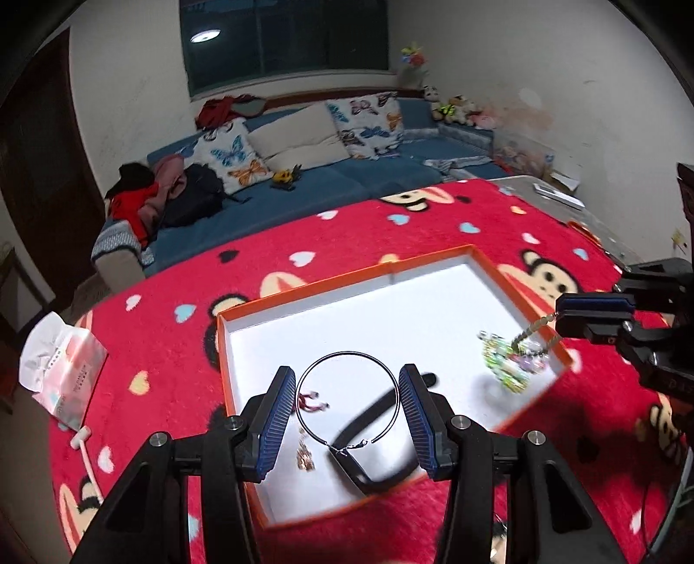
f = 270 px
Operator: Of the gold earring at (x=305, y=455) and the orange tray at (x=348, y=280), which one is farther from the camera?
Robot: orange tray
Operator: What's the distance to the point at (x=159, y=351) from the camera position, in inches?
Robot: 9.7
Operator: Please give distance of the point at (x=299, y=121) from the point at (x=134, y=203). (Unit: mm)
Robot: 1093
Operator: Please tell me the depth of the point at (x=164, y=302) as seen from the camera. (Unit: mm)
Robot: 296
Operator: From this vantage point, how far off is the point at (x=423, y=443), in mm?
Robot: 79
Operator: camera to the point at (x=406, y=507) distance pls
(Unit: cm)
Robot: 14.9
